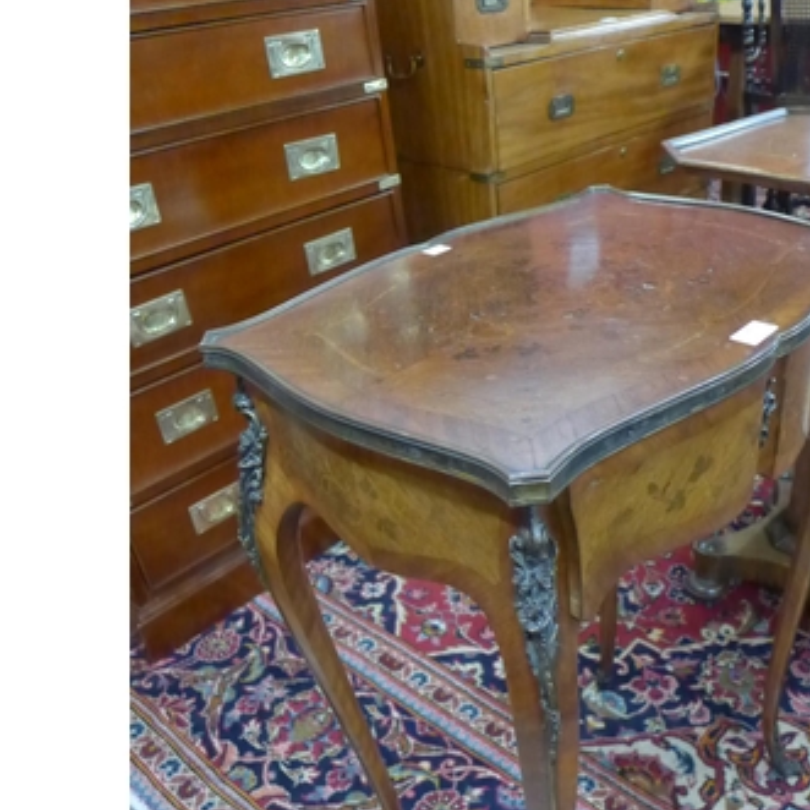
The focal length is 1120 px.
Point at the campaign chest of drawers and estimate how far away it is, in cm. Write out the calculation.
Position in the image: (537, 67)
Opposite edges: (390, 86), (715, 42)
Span in pixels = √((715 - 390)² + (86 - 42)²) = 328 px
Actual span ≈ 75.0 cm
Depth = focal length × actual span / span in pixels = 1120 × 75.0 / 328 = 256.1 cm
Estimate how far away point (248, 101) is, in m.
2.097
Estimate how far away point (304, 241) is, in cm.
230.3
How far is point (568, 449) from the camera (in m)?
1.176
